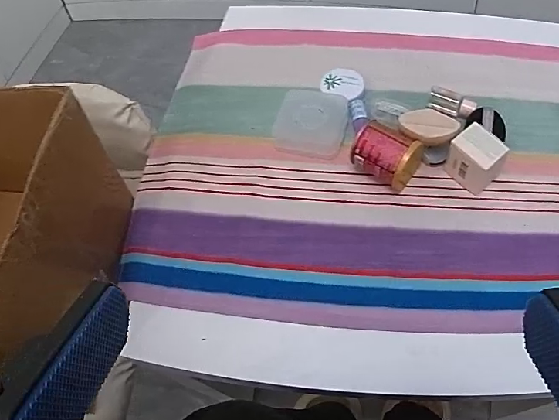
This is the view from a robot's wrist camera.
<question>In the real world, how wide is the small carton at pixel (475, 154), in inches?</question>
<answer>2.4 in</answer>
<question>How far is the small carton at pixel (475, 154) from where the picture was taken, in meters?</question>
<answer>0.484 m</answer>
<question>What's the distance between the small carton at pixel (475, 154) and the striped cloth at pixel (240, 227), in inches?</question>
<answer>10.4 in</answer>
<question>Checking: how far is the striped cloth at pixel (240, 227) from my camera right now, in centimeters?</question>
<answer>50.6 cm</answer>
